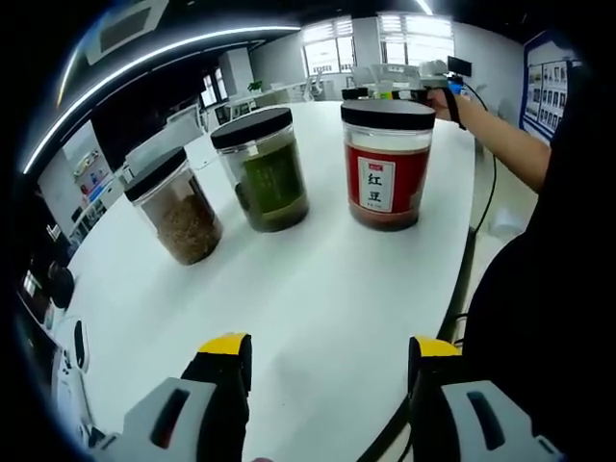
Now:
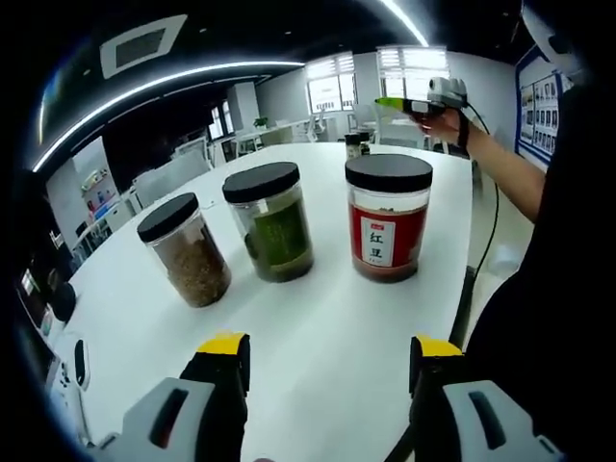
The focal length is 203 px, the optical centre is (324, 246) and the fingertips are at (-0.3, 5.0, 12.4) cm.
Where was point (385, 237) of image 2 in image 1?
[384, 178]
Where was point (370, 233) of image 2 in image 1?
[368, 174]
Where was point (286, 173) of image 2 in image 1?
[277, 115]
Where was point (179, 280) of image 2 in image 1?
[168, 237]
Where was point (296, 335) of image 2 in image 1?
[290, 286]
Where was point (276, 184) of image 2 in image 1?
[266, 125]
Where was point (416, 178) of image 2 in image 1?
[417, 117]
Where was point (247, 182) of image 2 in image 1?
[237, 126]
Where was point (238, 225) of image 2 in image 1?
[229, 176]
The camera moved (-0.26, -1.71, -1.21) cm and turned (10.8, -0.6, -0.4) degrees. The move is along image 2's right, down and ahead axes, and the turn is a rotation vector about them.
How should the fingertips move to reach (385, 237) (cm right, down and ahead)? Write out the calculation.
Same point in image 1: (384, 178)
Lens distortion: too large to triangulate
Depth: about 17.6 cm
Right of the camera: about 5.4 cm
Down from the camera: about -0.9 cm
Offset = (right, down, depth) - fingertips = (5.4, -0.9, 17.6) - (-0.3, 5.0, 12.4) = (5.7, -5.9, 5.2) cm
Between the fingers? no
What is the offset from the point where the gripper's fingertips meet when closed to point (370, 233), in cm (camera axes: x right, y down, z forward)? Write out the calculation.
Same point in image 1: (368, 174)
Lens distortion: too large to triangulate
Depth: about 18.1 cm
Right of the camera = (x - centre x) * depth / focal length = (370 - 324) * 18.1 / 203 = 4.1 cm
Down from the camera = (y - centre y) * depth / focal length = (233 - 246) * 18.1 / 203 = -1.2 cm
Offset = (right, down, depth) - fingertips = (4.1, -1.2, 18.1) - (-0.3, 5.0, 12.4) = (4.4, -6.2, 5.7) cm
Between the fingers? no
